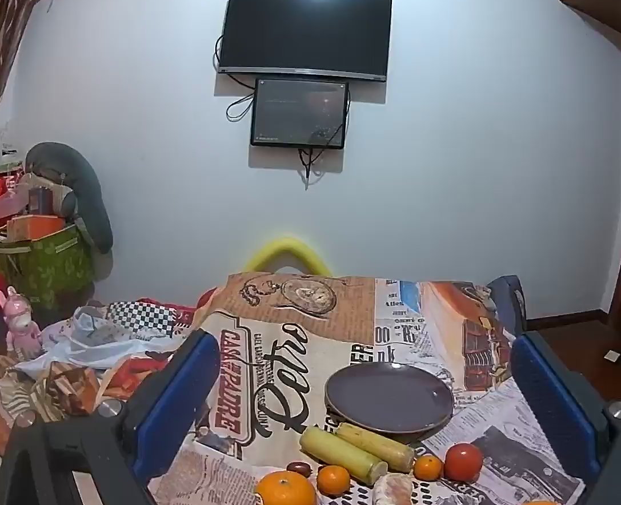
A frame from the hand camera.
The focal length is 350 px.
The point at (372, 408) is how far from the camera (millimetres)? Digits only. 473
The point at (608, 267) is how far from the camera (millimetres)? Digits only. 1710
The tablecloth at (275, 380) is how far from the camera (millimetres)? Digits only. 521
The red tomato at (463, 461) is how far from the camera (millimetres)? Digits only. 327
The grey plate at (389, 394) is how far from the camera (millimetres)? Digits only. 507
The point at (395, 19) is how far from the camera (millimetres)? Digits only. 1313
